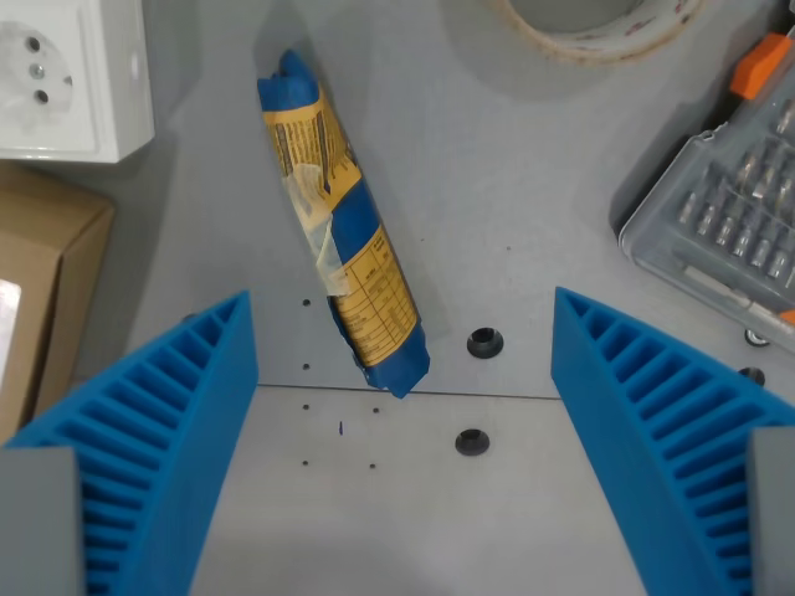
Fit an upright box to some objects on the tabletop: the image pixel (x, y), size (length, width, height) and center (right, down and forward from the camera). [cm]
blue and yellow wrapped tube: [372, 306]; [14.8, 3.1, 3.7]; [-2.1, -2.8, 32.4] cm

